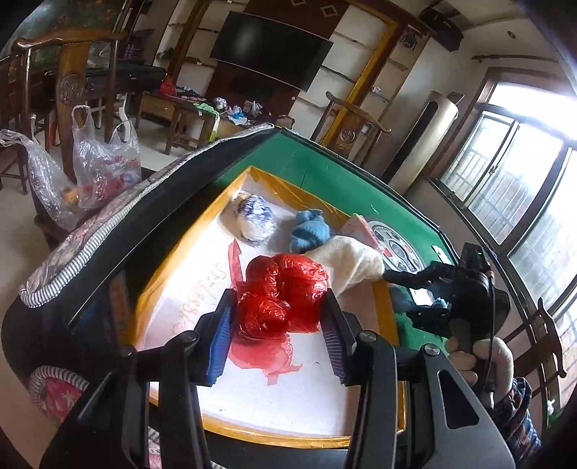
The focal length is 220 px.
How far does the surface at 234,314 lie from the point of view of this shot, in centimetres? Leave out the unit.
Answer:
10.1
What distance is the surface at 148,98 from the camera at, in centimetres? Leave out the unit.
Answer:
186.5
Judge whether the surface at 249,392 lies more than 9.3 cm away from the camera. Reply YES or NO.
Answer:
YES
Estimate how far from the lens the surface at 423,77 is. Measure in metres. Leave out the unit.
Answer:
1.499
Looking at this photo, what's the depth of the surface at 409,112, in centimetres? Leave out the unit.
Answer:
178.0
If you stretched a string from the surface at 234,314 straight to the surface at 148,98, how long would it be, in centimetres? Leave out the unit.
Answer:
280.4
